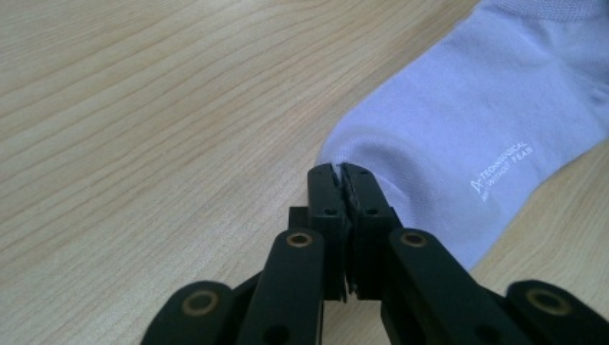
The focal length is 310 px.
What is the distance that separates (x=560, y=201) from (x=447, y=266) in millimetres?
133

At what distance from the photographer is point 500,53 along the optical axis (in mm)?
147

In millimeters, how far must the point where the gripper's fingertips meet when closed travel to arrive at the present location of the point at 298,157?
34

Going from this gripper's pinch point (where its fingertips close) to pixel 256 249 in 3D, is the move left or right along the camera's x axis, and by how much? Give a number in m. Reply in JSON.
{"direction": "left", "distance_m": 0.029}

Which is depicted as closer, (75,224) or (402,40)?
(75,224)

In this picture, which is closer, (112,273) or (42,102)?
(112,273)

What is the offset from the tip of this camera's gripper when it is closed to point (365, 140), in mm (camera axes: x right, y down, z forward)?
(10, -18, -11)

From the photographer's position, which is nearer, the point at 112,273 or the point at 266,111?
the point at 112,273

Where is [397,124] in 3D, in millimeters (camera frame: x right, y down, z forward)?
(34, -18, 114)

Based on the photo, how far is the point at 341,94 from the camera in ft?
0.517

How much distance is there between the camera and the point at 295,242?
6.9 centimetres

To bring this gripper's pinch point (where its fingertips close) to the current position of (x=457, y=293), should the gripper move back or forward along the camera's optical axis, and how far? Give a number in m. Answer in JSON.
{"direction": "back", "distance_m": 0.061}

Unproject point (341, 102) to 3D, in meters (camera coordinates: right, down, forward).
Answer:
(0.018, -0.035, 0.156)

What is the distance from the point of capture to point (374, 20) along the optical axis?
179 mm

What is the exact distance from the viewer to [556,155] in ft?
0.480

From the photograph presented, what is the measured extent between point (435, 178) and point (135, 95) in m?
0.134

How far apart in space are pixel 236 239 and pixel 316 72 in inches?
3.64

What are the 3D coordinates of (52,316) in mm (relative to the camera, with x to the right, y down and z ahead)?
(-88, 50, 108)

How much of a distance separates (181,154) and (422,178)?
9.9 centimetres

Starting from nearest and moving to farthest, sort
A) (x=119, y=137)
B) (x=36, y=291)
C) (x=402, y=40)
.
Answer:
1. (x=36, y=291)
2. (x=119, y=137)
3. (x=402, y=40)

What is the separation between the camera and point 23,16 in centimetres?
15.2

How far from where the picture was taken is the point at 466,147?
0.123 meters

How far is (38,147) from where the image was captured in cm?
12.9

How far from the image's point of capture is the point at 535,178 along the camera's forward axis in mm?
140

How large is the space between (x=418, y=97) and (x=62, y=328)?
0.156m

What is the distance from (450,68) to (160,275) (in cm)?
15.0

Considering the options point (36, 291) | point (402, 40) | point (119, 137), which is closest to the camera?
point (36, 291)
